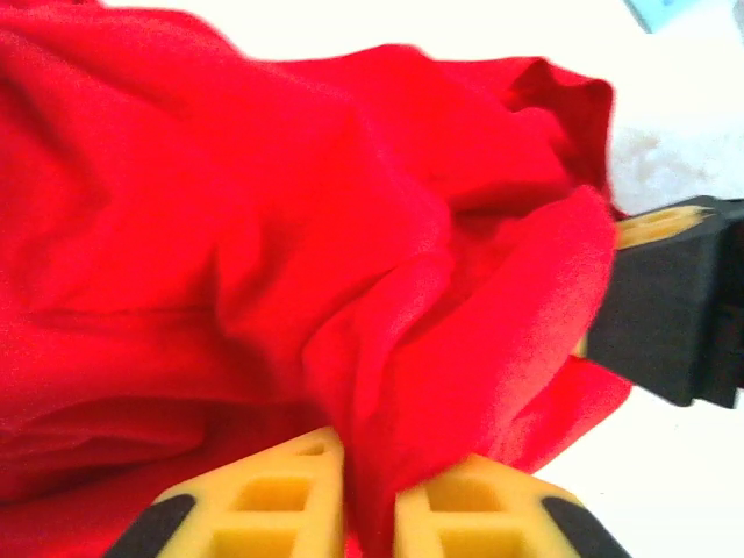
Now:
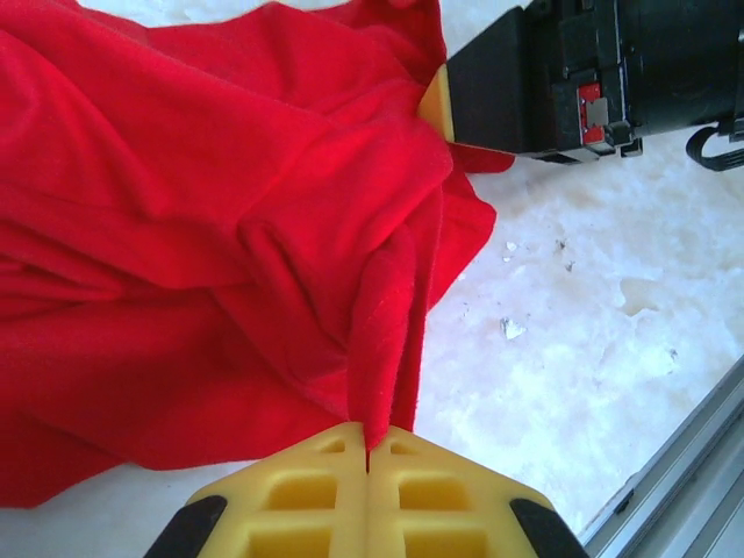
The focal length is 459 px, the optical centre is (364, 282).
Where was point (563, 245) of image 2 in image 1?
hidden
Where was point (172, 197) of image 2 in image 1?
[292, 377]
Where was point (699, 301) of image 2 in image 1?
out of view
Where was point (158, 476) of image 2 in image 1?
out of view
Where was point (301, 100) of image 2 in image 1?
[440, 201]
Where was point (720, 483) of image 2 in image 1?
out of view
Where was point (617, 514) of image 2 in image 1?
out of view
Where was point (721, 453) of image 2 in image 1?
out of view
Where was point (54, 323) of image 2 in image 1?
[106, 487]
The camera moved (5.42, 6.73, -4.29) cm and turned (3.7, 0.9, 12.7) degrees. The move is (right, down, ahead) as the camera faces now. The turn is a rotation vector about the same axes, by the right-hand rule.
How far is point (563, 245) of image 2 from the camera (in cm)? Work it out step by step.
Match in image 1: hidden, so can't triangulate
Depth by eye ≈ 30.3 cm
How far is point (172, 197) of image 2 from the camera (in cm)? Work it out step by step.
Match in image 1: (292, 377)
Lens distortion: small
Corrected for the turn = (292, 377) rotated by (-3.7, -0.9, -12.7) degrees = (310, 423)
Parallax in y = 423 - 197 = 226 px
Pixels from centre = 423 - 282 = 141 px
Depth = (focal length * move down - pixels from centre * move ahead) / parallax = (459 * 6.73 - 141 * (-4.29)) / 226 = (3089.07 - (-604.89)) / 226 = 3693.96 / 226 = 16.3 cm
